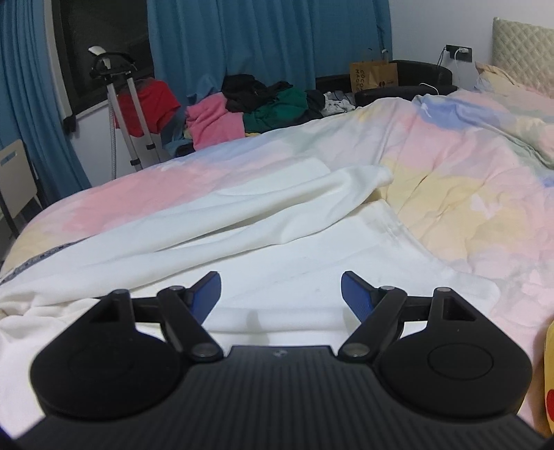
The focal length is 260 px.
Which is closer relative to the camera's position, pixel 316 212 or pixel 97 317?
pixel 97 317

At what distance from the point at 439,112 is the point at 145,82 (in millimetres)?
1331

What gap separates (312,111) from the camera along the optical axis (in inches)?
44.30

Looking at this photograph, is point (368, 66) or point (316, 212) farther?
point (368, 66)

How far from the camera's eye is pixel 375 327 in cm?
6.5

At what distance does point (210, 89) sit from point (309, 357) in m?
1.616

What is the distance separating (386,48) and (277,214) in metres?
2.007

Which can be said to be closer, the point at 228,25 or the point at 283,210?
the point at 283,210

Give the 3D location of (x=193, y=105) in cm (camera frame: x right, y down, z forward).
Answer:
(-50.4, -63.8, 126.9)

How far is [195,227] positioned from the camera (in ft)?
1.102

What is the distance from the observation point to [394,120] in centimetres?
56.5

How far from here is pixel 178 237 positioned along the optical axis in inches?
12.97

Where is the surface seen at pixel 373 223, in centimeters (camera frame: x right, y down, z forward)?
(11.7, 0.5, 32.4)

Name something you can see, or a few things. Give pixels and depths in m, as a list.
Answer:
- steamer stand (117, 104): 0.884 m
- paper bag (374, 74): 1.344 m
- pastel bedspread (467, 180): 0.382 m

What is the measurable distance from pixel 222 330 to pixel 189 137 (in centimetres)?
126.3

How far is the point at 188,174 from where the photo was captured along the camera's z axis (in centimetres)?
48.5

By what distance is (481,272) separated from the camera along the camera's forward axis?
255 mm

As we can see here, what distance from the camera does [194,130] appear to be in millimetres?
1214
